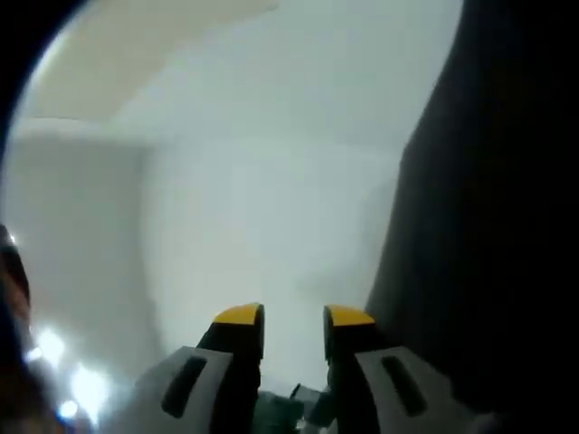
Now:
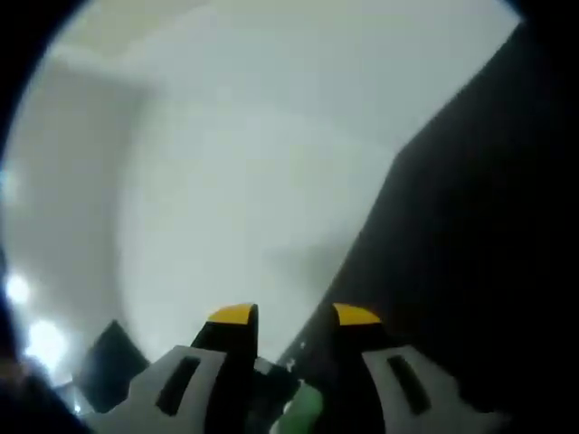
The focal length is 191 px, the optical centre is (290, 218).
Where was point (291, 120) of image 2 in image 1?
[292, 149]
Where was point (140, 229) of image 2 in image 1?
[170, 279]
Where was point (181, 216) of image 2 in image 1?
[208, 263]
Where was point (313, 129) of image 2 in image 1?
[315, 153]
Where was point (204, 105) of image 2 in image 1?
[206, 151]
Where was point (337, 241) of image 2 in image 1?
[365, 259]
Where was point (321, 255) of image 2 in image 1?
[352, 275]
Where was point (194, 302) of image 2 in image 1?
hidden
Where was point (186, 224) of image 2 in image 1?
[214, 270]
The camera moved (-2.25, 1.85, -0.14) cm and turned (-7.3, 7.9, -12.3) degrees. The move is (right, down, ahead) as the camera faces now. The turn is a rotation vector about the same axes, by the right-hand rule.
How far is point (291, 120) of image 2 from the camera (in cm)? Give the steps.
Same point in image 1: (292, 149)
Lens distortion: too large to triangulate
Depth ≈ 62.6 cm
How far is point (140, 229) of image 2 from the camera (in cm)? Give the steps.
Same point in image 1: (170, 279)
Lens distortion: too large to triangulate
Depth ≈ 96.0 cm
